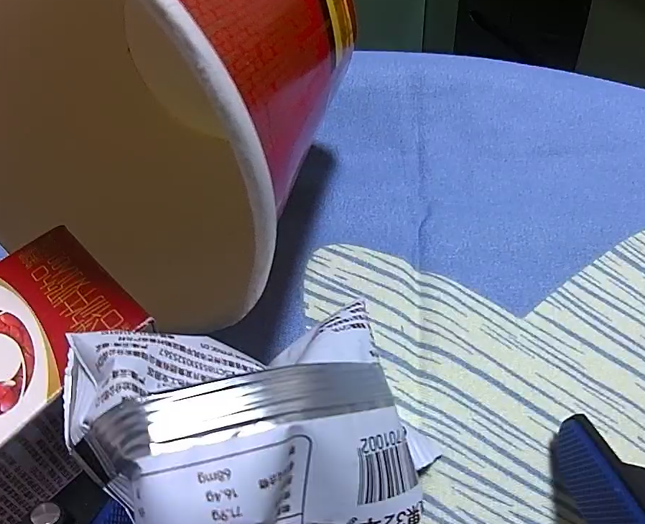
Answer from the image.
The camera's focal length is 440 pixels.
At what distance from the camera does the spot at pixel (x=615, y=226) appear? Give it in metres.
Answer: ~0.147 metres.
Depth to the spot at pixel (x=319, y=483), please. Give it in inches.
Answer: ~3.0 inches.
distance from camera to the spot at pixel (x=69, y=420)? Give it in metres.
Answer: ~0.069 metres.
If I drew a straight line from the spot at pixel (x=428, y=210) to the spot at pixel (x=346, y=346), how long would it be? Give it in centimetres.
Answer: ~8.9 centimetres.
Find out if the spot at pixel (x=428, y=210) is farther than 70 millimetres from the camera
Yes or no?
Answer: Yes.
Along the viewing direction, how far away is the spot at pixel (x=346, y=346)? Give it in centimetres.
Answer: ~8.9 centimetres.
